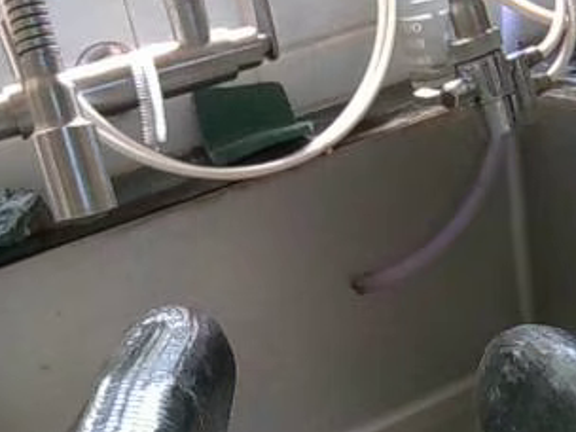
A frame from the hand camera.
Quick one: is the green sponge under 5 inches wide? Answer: Yes.
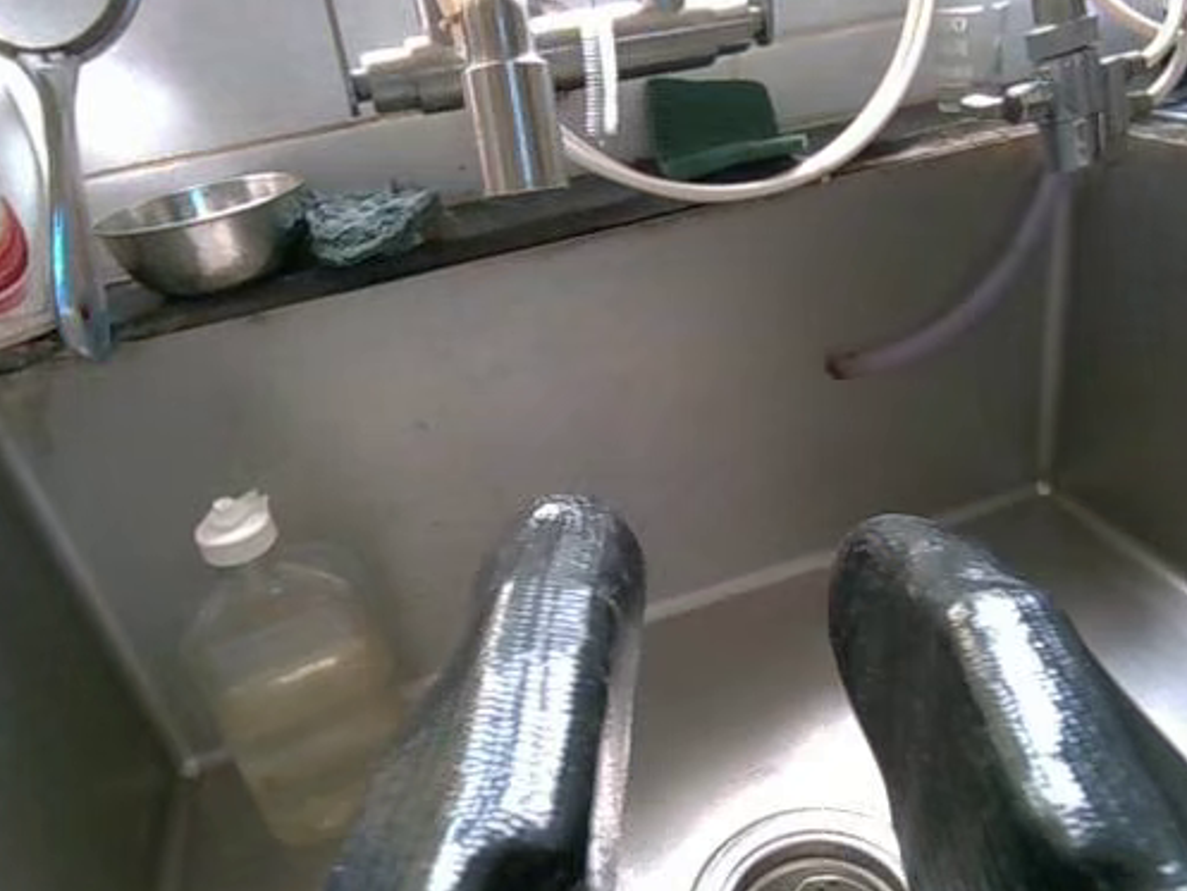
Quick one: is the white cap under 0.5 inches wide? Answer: No.
